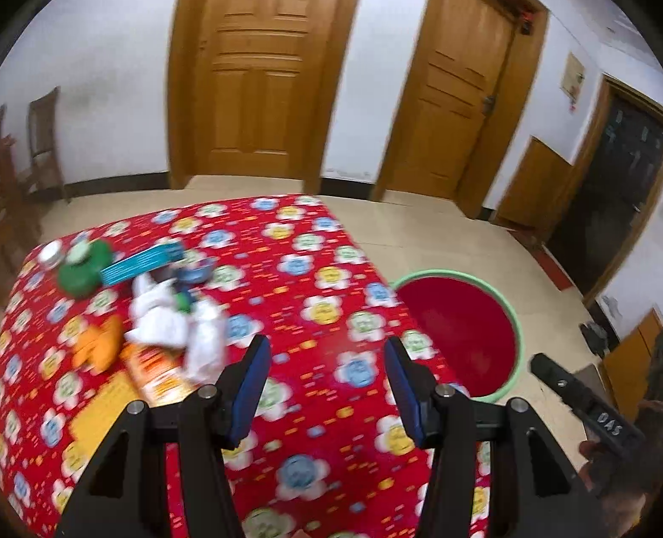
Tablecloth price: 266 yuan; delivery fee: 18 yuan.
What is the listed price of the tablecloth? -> 266 yuan
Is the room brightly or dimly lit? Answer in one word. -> Brightly
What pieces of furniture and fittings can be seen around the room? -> A table, chairs and doors
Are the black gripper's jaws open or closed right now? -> The gripper's jaws are open.
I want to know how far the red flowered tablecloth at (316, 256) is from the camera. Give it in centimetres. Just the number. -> 33.0
